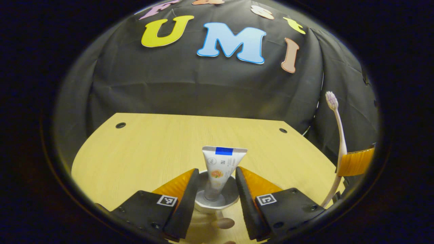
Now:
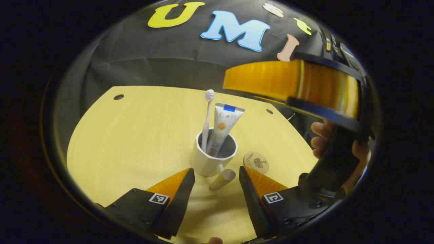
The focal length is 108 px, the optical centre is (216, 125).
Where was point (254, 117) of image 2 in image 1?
[267, 140]
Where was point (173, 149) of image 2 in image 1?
hidden
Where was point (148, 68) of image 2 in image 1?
[149, 94]
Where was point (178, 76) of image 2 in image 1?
[181, 102]
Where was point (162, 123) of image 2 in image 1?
[160, 156]
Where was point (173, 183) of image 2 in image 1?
on the gripper
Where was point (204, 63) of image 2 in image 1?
[206, 85]
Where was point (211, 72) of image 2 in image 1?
[215, 95]
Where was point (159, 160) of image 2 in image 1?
hidden
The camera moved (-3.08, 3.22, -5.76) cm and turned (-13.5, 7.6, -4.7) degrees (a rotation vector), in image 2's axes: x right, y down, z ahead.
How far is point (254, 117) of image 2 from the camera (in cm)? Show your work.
Match in image 1: (267, 140)
Lens distortion: too large to triangulate
Depth by eye ≈ 56.6 cm
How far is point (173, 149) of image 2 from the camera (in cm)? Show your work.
Match in image 1: hidden, so can't triangulate
Depth by eye ≈ 27.6 cm
